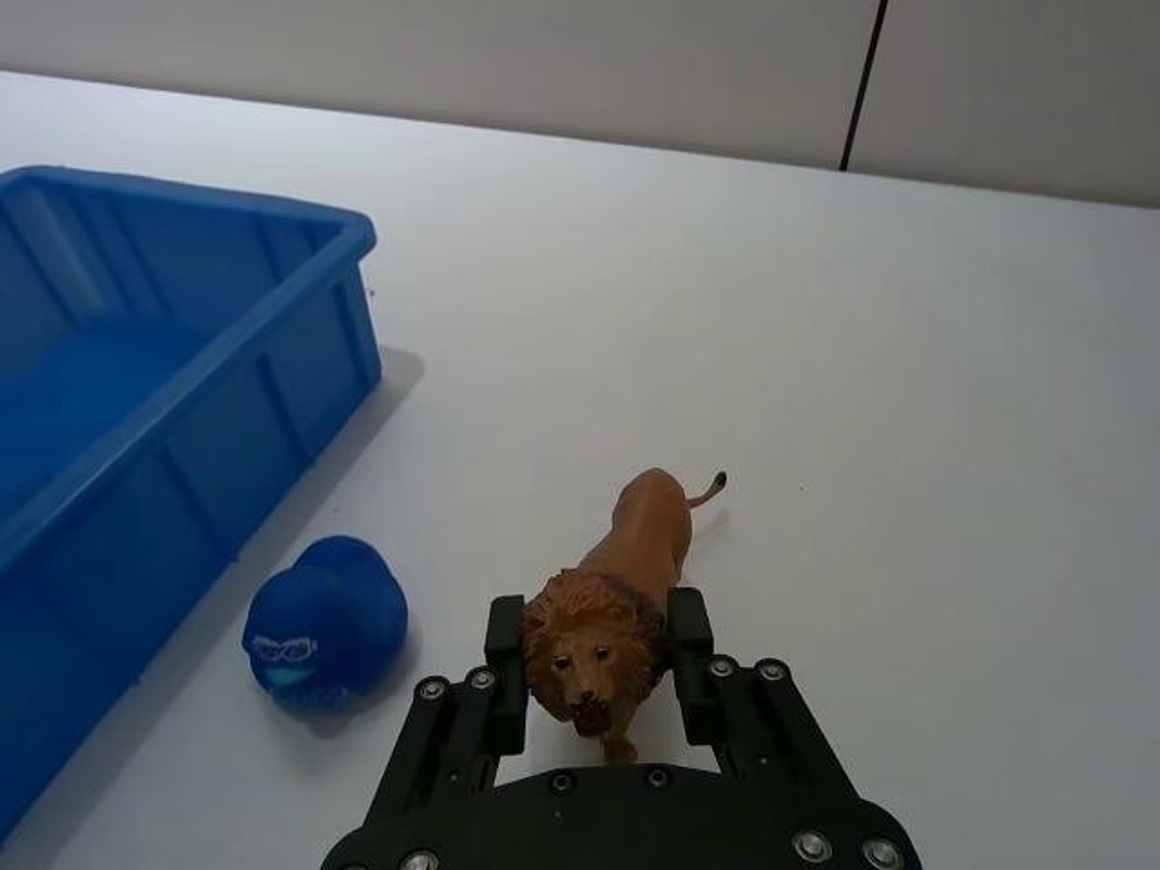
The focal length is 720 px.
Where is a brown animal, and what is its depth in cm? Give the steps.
Location: (593, 626)
Edge pixels: (550, 580), (663, 617)
Size in the image = sqrt((663 - 550)^2 + (617 - 580)^2) = 119 px
Real size: about 2.7 cm
Depth = focal length * real size / size in the image = 720 * 2.7 / 119 = 16.3 cm
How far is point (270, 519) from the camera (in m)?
0.258
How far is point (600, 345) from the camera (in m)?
0.331
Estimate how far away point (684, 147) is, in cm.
48.9
